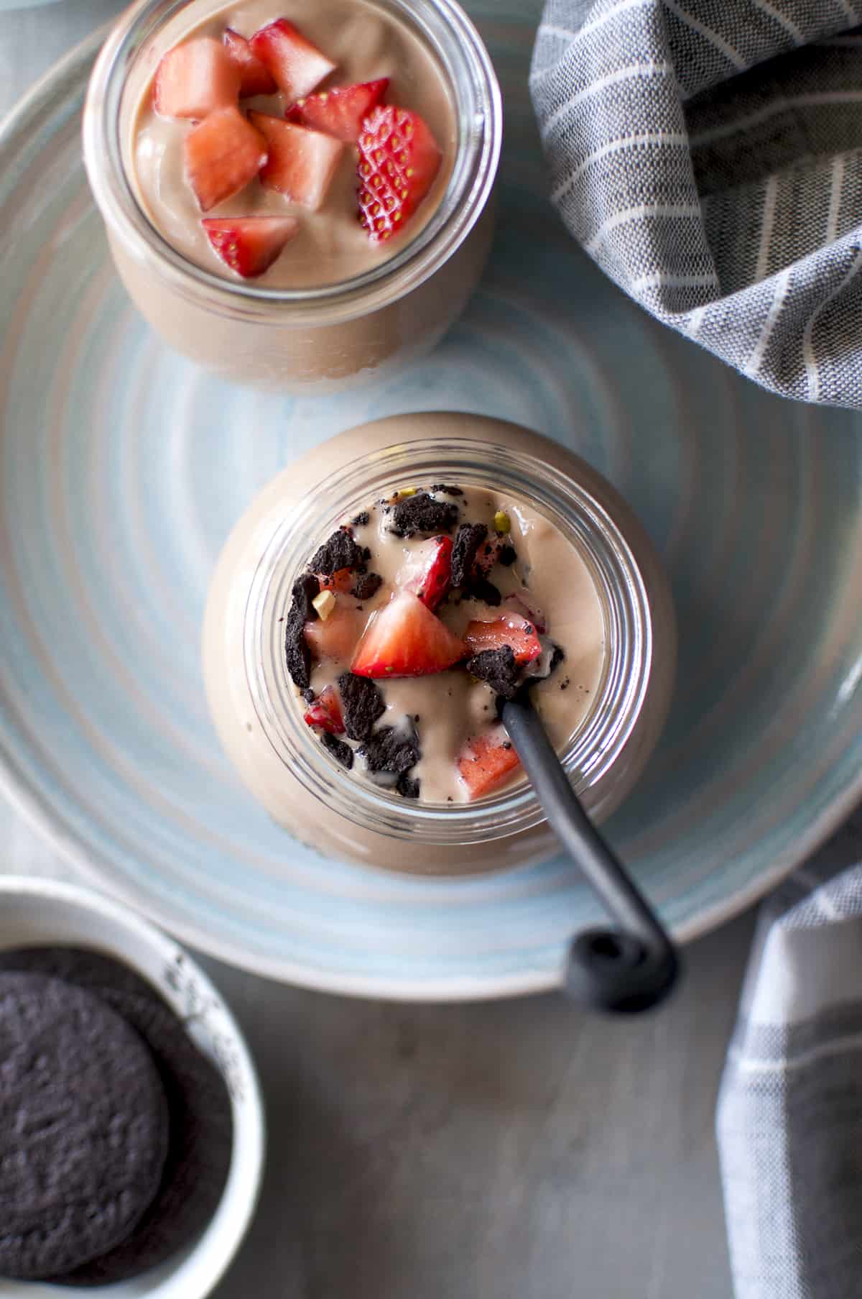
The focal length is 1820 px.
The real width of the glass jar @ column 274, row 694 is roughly 8 centimetres.
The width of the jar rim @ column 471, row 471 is 7 centimetres.
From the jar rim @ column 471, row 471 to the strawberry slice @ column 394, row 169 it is 5 centimetres.
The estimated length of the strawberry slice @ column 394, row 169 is 2 centimetres.
